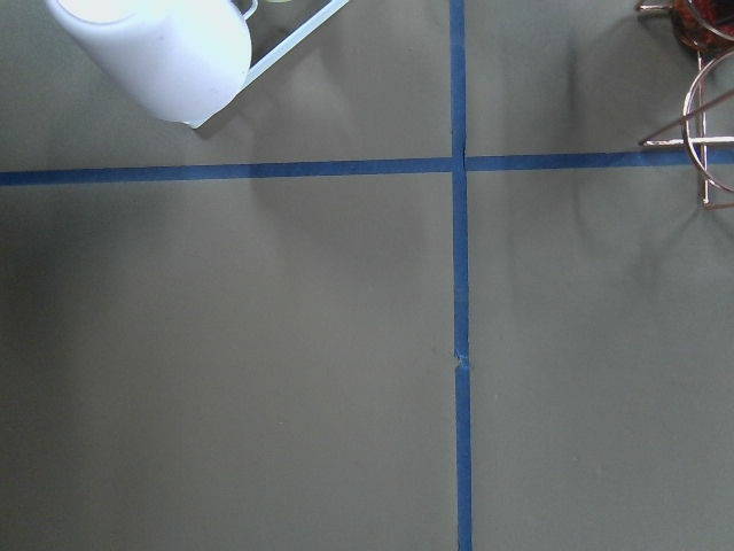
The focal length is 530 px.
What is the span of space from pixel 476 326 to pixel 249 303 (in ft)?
0.519

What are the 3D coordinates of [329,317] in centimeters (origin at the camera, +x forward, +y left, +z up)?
(37.1, 2.6, -2.7)

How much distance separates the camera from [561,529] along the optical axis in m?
0.367

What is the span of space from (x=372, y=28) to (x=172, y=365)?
0.891 feet

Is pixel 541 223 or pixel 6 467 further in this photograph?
pixel 6 467

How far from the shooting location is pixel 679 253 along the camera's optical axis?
0.357 metres

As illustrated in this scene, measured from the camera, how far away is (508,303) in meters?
0.364

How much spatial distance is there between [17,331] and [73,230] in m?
0.084

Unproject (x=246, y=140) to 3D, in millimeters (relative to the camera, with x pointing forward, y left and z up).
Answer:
(370, 84, 96)

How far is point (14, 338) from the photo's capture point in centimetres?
38.3

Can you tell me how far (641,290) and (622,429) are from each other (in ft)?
0.312

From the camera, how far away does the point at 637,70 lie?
0.354 m

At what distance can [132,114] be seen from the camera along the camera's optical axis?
1.224 ft

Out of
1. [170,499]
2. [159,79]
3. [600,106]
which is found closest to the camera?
[159,79]

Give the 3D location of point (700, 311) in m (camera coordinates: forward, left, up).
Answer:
(0.357, -0.223, -0.022)

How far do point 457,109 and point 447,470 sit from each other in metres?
0.247

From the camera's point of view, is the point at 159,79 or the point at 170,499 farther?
the point at 170,499

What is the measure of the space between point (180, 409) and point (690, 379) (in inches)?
13.85

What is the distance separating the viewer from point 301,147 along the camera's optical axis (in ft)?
1.207

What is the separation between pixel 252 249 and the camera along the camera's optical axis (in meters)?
0.372

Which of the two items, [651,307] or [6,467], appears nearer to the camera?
[651,307]

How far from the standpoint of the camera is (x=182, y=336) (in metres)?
0.376

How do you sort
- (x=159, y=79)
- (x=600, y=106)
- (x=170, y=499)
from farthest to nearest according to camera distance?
(x=170, y=499)
(x=600, y=106)
(x=159, y=79)
